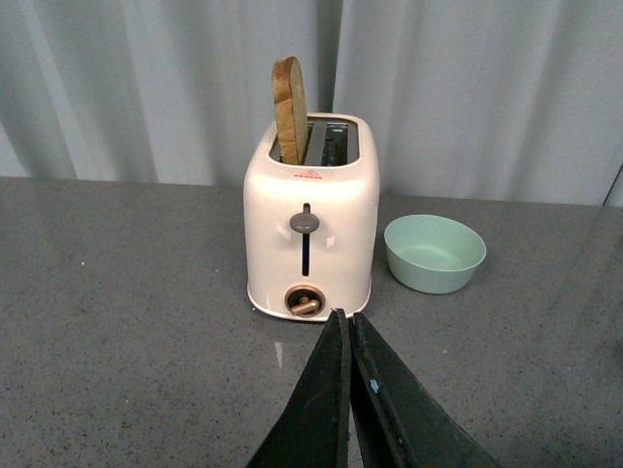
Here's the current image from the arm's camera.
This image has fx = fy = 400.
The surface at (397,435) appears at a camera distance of 2.4in.
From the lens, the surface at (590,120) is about 23.4in away.
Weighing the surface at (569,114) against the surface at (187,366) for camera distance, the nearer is the surface at (187,366).
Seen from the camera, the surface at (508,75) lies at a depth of 22.6in.
